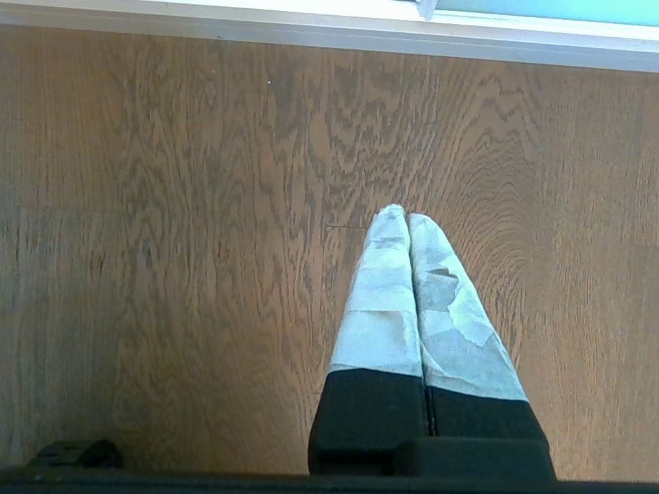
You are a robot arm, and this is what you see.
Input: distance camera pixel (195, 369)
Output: 0.579 metres
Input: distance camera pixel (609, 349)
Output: 0.546 metres
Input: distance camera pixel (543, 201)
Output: 0.536 metres
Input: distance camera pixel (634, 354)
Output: 0.544 metres
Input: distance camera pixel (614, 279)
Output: 0.538 metres
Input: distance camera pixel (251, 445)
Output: 0.580 metres
